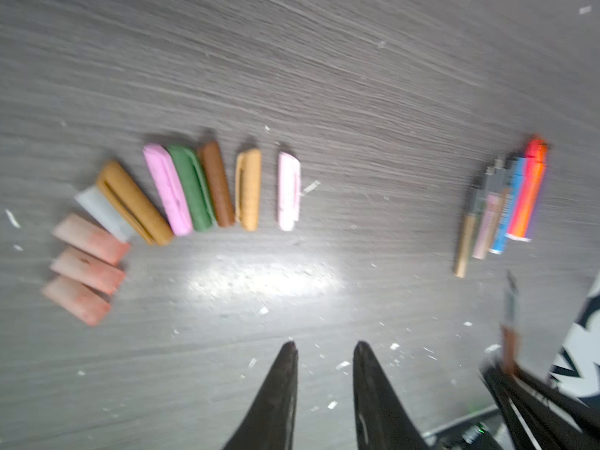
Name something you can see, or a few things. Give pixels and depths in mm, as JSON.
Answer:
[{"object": "pen caps", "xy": [192, 186], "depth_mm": 180}]

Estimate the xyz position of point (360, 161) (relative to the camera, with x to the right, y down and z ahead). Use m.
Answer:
(0.057, -0.055, 0.224)

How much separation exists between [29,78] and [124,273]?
0.12 meters

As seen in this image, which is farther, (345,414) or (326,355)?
(345,414)

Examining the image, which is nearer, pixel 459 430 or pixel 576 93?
pixel 576 93

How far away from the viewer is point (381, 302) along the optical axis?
293 millimetres

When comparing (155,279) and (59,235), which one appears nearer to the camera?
(59,235)

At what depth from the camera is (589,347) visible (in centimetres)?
51.9

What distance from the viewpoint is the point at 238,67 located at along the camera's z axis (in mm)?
173

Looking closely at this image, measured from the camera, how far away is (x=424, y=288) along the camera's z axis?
1.015 ft

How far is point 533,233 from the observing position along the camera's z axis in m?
0.35

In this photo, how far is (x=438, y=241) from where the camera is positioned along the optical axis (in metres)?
0.29

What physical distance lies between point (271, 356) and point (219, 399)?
63 millimetres

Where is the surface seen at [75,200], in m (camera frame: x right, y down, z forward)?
(-0.143, -0.015, 0.175)

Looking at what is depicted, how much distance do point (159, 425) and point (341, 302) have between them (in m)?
0.20

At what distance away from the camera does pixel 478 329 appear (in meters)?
0.38

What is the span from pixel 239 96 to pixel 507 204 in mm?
325

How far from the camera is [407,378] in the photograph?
1.187 feet
